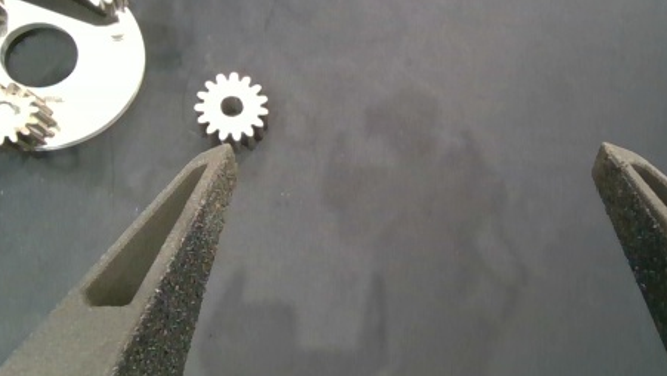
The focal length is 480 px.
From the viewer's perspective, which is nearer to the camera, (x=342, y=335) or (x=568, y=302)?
(x=342, y=335)

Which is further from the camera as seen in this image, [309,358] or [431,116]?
[431,116]

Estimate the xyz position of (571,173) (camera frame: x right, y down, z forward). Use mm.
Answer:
(205, -12, 397)

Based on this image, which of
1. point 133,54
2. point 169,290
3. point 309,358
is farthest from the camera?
point 133,54

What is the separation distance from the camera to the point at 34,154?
1.154 ft

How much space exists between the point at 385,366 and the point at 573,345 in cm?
15.4

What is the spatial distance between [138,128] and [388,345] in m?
0.244

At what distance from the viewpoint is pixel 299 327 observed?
34.9 centimetres

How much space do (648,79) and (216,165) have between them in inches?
18.03

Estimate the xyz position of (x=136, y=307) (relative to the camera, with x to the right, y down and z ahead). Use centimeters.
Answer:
(-3.1, 1.9, 7.9)

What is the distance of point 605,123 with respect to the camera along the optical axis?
41.1 cm

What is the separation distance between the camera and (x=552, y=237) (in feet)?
1.259

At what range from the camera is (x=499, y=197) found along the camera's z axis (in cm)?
38.5

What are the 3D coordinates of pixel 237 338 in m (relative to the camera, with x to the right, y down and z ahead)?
(-0.067, 0.105, 0.343)

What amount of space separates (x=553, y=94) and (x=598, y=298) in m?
0.178

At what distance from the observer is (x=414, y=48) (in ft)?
1.321

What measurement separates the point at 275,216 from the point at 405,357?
5.58 inches

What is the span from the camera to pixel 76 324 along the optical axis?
76 millimetres

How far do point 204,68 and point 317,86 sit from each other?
87 mm

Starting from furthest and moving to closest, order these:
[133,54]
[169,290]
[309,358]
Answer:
[133,54], [309,358], [169,290]

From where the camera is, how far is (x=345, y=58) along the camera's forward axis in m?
0.393

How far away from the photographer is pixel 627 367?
37.0cm

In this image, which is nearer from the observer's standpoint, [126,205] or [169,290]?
[169,290]
